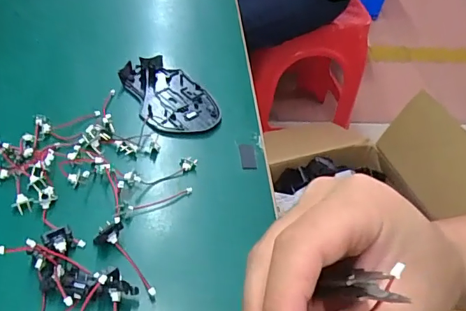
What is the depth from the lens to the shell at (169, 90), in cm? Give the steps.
Edge pixels: (125, 64), (209, 132)
Actual size parallel to the image plane ~ 10.9 cm
Size in the image = sqrt((209 - 125)**2 + (132 - 64)**2) = 108 px
Focal length ~ 440 px
Depth = focal length * actual size / size in the image = 440 * 10.9 / 108 = 44.4 cm
